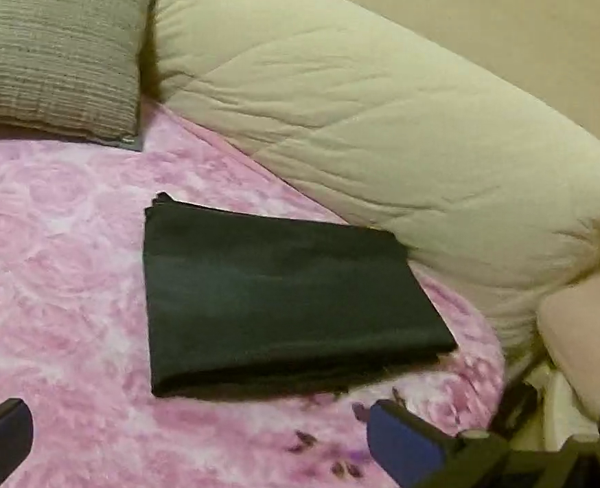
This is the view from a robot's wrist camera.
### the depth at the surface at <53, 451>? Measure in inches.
approx. 15 inches

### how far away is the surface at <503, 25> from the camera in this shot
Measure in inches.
approx. 28 inches

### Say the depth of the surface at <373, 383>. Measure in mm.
approx. 531 millimeters

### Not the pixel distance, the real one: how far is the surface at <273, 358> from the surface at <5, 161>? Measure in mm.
approx. 504 millimeters

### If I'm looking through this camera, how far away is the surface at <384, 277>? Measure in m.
approx. 0.62 meters

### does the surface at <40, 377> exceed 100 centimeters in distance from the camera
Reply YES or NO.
NO

